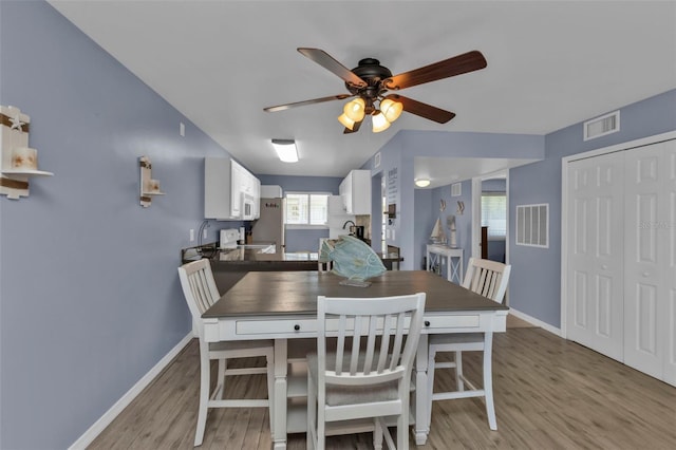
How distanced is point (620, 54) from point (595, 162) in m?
1.52

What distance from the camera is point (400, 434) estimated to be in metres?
1.48

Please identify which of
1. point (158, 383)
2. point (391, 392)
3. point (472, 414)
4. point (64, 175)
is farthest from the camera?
point (158, 383)

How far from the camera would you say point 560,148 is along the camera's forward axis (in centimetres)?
371

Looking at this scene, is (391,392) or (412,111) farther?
(412,111)

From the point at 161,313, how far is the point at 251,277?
108 centimetres

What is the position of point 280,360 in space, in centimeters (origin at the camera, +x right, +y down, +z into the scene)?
(-30, 71, 166)

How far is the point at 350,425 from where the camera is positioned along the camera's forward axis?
67.2 inches

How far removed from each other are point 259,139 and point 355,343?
140 inches

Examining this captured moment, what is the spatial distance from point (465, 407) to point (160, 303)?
258 cm

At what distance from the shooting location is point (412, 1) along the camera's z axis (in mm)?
1561

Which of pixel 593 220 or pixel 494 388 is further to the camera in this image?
pixel 593 220

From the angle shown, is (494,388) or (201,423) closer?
(201,423)

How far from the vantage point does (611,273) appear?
10.3 feet

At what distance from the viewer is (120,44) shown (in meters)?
1.98

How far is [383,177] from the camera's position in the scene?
15.0 feet

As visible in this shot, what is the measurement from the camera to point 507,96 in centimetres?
276

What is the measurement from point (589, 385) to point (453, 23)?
2.89 m

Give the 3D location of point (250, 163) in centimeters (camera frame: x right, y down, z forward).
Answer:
(-164, -116, 601)

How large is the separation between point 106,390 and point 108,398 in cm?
7

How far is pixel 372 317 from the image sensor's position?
4.24ft

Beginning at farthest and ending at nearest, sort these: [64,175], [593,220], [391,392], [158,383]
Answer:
[593,220]
[158,383]
[64,175]
[391,392]

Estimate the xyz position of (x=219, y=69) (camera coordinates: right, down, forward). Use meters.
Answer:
(-0.85, -1.11, 2.28)
